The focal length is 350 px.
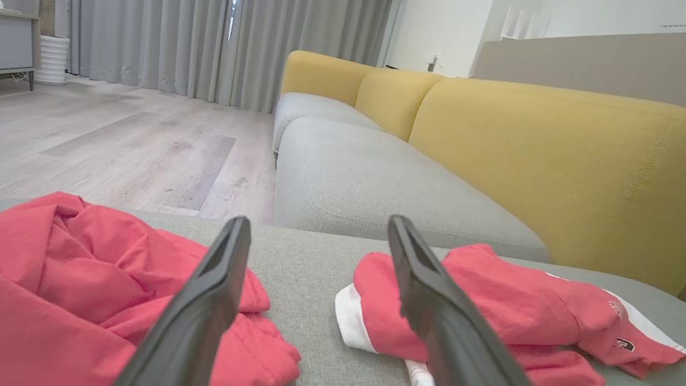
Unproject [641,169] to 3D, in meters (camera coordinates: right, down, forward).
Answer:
(0.576, -0.045, 0.701)

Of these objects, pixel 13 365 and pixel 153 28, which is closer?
pixel 13 365

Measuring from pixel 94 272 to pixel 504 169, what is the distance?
1.044 m

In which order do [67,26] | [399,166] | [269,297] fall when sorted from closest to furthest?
1. [269,297]
2. [399,166]
3. [67,26]

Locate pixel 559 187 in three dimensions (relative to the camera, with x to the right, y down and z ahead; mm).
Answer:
(503, -12, 844)

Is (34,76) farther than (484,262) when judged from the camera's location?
Yes

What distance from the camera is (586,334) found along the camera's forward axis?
0.303 meters

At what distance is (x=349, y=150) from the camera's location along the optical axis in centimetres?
103.7

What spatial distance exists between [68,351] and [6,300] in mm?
40

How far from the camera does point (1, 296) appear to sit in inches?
6.15

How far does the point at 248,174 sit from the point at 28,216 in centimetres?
156.2

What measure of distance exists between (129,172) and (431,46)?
1.995 metres

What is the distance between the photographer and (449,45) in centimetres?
215.5

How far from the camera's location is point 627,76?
1083mm

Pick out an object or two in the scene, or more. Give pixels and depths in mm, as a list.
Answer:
- crumpled garment [38, 298]: 166 mm

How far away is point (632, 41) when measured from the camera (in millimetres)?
1084

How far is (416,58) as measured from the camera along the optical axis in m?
2.596

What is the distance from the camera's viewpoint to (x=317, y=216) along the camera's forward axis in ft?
2.162
